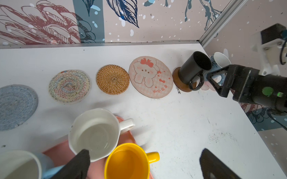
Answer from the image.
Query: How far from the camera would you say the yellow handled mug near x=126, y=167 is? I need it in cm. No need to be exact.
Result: That's 29 centimetres.
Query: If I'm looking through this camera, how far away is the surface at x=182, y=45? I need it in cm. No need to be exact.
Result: Depth: 59 centimetres.
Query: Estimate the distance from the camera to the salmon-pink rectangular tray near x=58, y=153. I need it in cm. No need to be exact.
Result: It's 26 centimetres away.
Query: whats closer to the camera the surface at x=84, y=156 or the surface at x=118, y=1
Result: The surface at x=84, y=156 is the nearer one.
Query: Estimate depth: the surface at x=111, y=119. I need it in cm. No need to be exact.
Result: Approximately 23 centimetres.
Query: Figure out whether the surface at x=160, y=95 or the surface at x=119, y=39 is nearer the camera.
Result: The surface at x=160, y=95, I think.
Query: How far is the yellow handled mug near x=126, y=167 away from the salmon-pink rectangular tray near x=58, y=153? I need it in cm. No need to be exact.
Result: Approximately 16 centimetres.
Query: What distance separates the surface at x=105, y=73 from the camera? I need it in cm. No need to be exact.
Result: It's roughly 39 centimetres from the lens.
